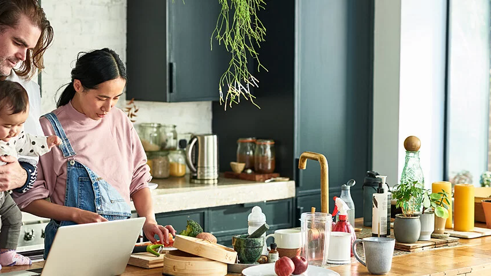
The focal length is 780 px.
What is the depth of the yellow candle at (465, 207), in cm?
299.6
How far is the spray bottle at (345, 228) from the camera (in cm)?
252.5
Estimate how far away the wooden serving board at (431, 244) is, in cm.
270.7
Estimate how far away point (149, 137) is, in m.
4.828
